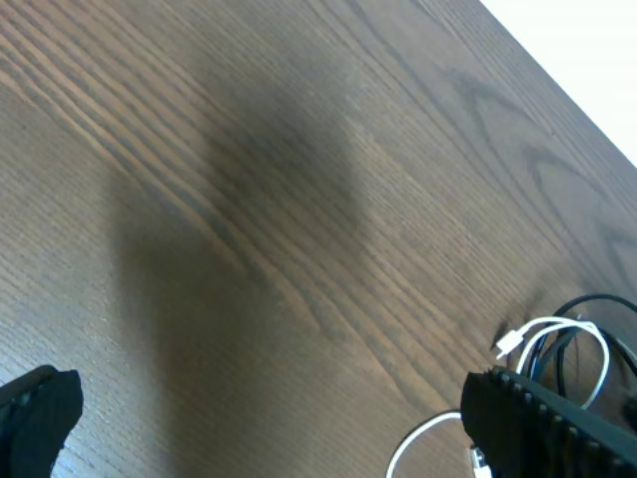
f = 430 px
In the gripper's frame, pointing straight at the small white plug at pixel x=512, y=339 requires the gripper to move down.
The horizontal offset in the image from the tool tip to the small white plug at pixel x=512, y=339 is 18 centimetres to the right.
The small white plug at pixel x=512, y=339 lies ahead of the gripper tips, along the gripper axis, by 19 centimetres.
